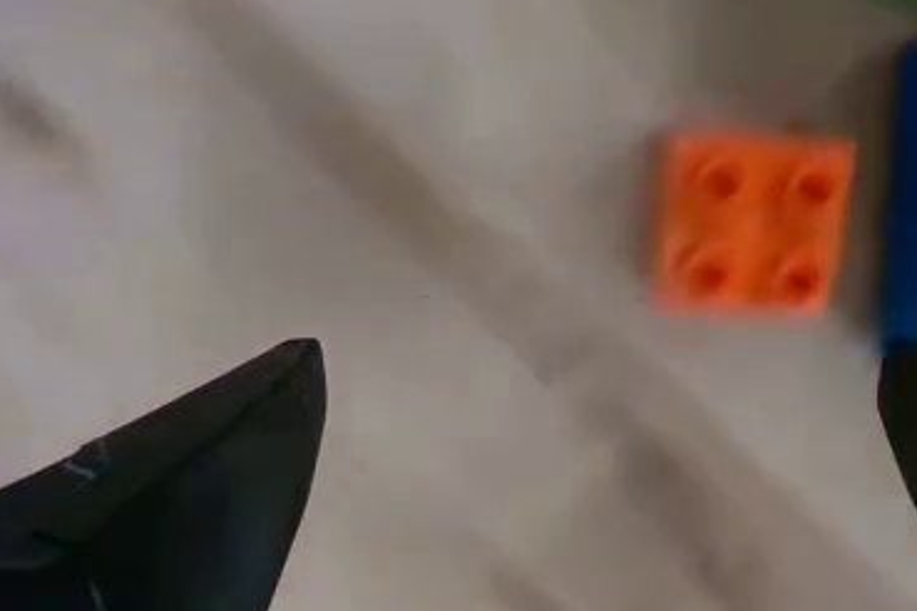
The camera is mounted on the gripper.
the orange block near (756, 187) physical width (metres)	0.033
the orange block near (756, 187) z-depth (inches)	5.6
